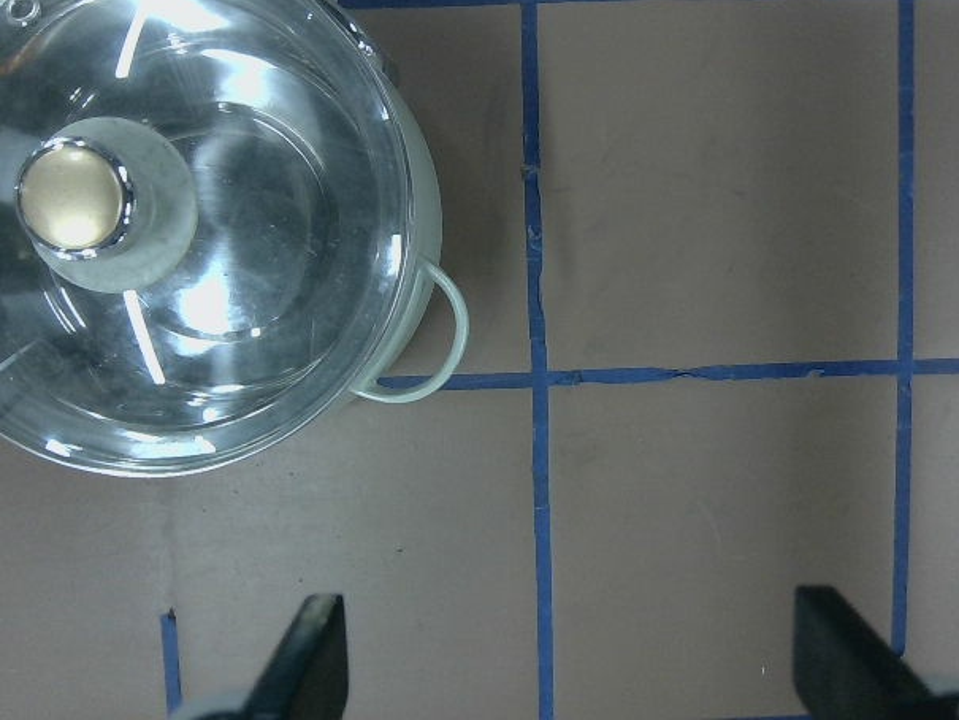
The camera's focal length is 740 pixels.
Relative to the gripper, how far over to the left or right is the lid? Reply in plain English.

15.3 centimeters to the left or so.

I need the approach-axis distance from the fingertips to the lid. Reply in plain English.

12.6 centimeters along the approach axis.

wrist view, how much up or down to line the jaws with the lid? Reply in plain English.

You need 8.7 centimeters up.

